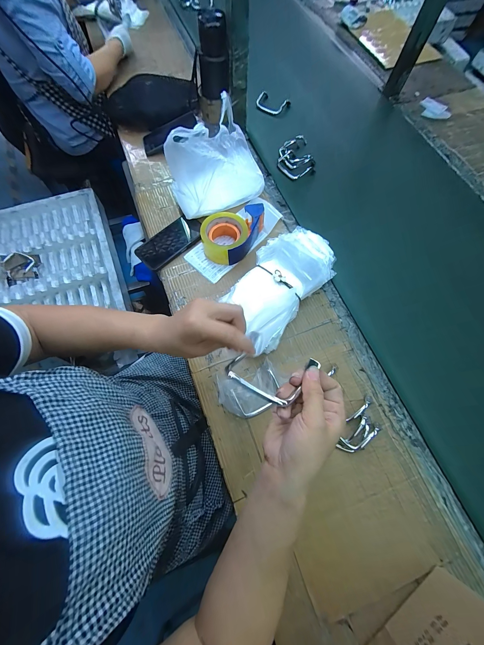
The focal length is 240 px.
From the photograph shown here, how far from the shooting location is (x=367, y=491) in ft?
1.338

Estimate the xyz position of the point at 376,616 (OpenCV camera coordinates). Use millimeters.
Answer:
(194, 426, 351)

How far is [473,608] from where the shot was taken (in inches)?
11.80

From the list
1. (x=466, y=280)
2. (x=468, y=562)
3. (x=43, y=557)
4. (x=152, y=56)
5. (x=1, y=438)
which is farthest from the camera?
(x=152, y=56)

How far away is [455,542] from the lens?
386 mm

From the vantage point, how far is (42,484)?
19.2 centimetres

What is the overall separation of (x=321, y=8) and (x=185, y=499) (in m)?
1.718

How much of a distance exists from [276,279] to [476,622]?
0.519 m

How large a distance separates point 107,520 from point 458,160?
1079 mm

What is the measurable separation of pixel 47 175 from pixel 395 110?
131.7 centimetres

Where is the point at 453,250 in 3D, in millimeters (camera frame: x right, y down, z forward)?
(548, -188, 629)

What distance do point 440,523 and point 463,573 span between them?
0.065m

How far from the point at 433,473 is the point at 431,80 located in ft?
3.959

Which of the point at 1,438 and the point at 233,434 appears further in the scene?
the point at 233,434

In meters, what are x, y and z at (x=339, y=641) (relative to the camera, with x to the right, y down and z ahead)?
(0.138, 0.451, 0.343)

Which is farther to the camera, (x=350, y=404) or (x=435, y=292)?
(x=435, y=292)

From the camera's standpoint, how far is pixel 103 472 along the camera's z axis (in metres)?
0.225

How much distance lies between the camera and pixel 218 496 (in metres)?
0.479

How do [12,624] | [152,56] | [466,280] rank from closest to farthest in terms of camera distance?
[12,624], [466,280], [152,56]

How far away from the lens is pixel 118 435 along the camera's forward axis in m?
0.260

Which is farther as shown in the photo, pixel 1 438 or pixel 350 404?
pixel 350 404

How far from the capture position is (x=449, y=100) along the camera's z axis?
815mm

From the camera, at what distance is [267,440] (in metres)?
0.262
